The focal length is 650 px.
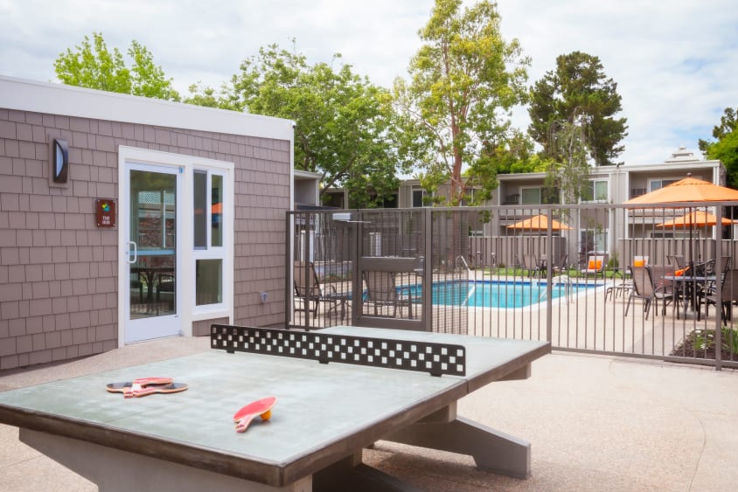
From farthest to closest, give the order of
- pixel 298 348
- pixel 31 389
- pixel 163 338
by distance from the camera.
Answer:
pixel 163 338 > pixel 298 348 > pixel 31 389

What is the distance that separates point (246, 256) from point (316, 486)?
20.2 ft

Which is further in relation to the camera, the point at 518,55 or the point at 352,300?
the point at 518,55

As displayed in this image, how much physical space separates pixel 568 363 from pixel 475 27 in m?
19.1

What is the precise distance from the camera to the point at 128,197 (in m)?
7.37

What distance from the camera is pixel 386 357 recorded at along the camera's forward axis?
3.00 metres

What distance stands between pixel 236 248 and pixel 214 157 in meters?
1.25

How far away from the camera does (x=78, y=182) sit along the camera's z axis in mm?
6847

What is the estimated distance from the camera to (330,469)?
295 centimetres

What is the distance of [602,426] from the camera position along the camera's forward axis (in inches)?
184

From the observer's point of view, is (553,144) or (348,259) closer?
(348,259)

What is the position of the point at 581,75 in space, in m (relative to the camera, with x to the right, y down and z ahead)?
(13.66, -10.96, 42.36)

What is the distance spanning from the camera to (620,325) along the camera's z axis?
988 cm

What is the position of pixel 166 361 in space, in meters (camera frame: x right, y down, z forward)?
(-0.97, 0.56, 3.10)

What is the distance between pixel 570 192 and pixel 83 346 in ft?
68.4

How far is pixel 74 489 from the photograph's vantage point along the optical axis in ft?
11.1

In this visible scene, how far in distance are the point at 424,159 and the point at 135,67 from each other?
1480cm

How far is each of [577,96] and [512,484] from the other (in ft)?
135

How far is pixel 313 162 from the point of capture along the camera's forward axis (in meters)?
26.5

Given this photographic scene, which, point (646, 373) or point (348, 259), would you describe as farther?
point (348, 259)

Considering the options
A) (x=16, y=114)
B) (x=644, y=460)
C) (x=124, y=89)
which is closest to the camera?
(x=644, y=460)

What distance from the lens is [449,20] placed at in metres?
23.6

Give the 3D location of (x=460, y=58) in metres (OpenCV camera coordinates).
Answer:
(3.31, -6.79, 23.77)
